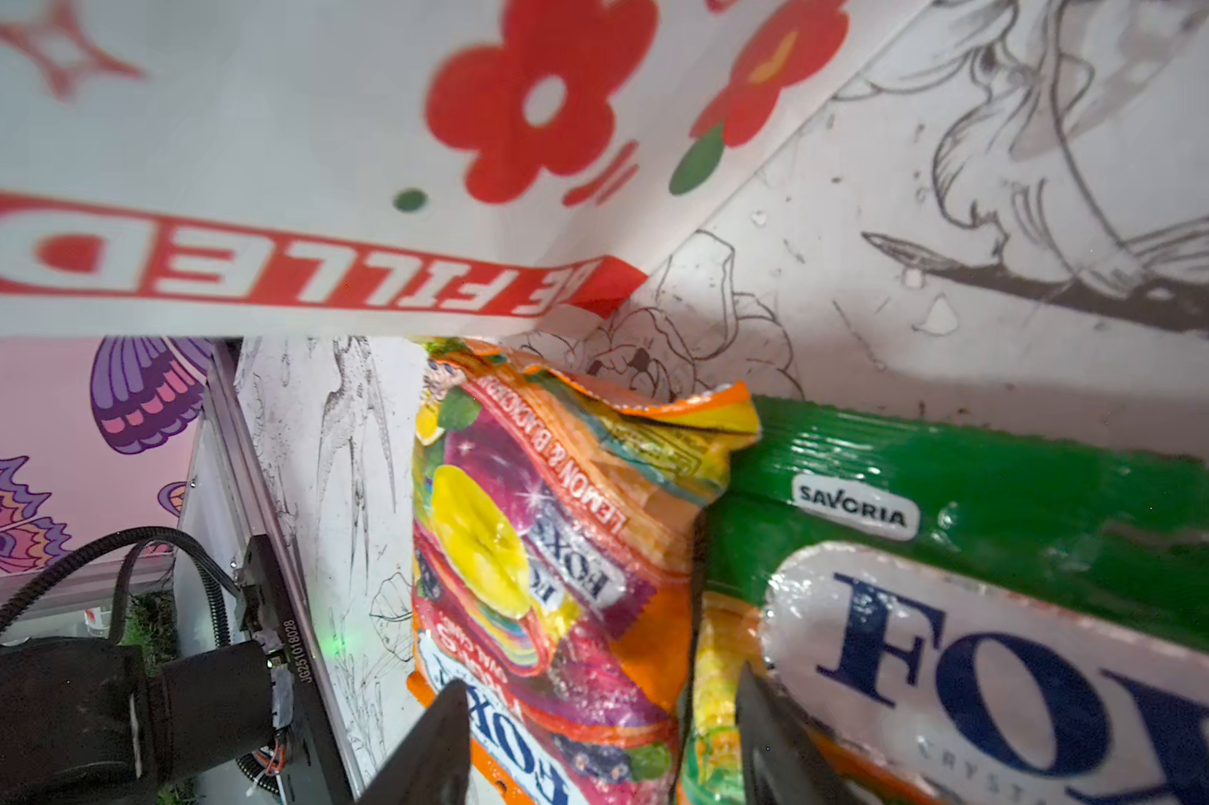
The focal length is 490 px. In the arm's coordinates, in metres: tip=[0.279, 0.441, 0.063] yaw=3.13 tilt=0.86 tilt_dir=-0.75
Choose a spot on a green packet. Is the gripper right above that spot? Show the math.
Green packet: at (1025, 618)
Spot straight below the gripper: (655, 673)
Error right in the picture ≈ 0.064 m
Error up in the picture ≈ 0.021 m
Picture right, in the arm's axes = (cos(yaw), sin(yaw)) = (cos(3.13), sin(3.13)) = (-1.000, 0.012)
Picture up, in the arm's axes = (-sin(yaw), cos(yaw)) = (-0.012, -1.000)
Move = error right × picture right + error up × picture up = 0.064 × (-1.000, 0.012) + 0.021 × (-0.012, -1.000) = (-0.064, -0.020) m
Goal = tip + move = (0.279, 0.441) + (-0.064, -0.020) = (0.215, 0.421) m
Length of the move = √((-0.064)² + (-0.020)²) = 0.067 m
Lined up (within 0.02 m)? 0.067 ≥ 0.02, so no
